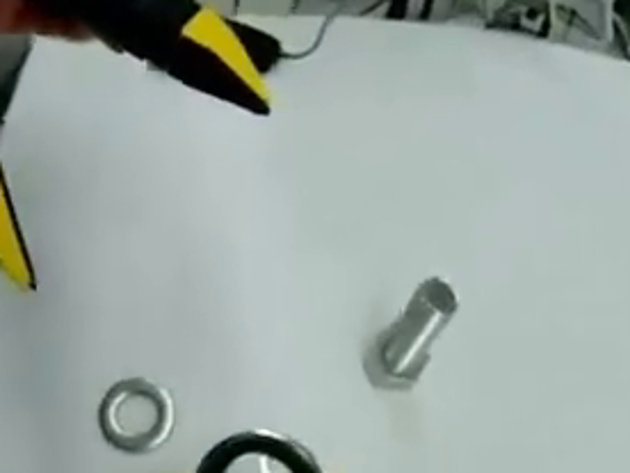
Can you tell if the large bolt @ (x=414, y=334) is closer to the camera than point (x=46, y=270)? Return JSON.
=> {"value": true}
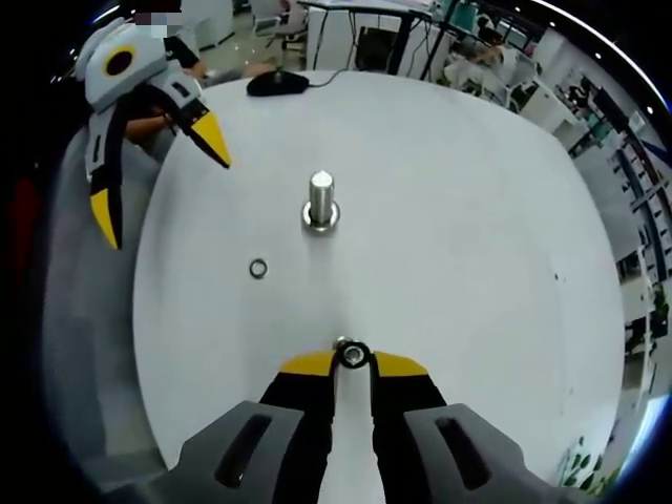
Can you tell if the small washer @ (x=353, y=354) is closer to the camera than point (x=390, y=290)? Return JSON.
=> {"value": true}
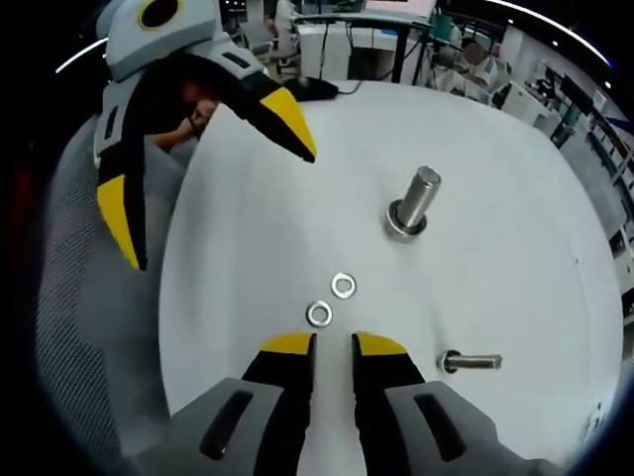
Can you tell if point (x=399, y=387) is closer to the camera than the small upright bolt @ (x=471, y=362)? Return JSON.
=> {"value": true}
